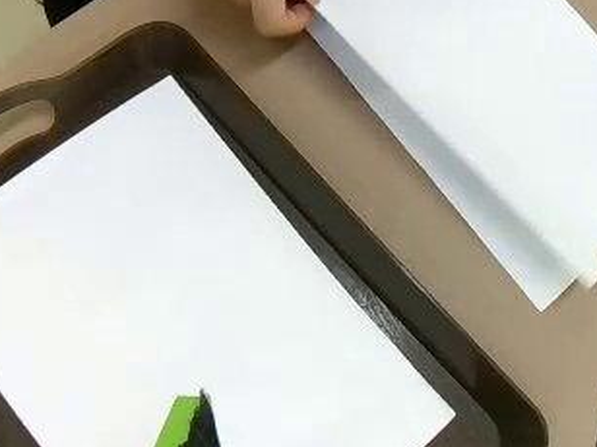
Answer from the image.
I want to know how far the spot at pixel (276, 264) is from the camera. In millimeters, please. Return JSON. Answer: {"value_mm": 446}
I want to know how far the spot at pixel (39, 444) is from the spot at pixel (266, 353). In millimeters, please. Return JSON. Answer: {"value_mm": 154}
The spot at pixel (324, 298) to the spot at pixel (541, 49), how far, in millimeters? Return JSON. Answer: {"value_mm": 273}
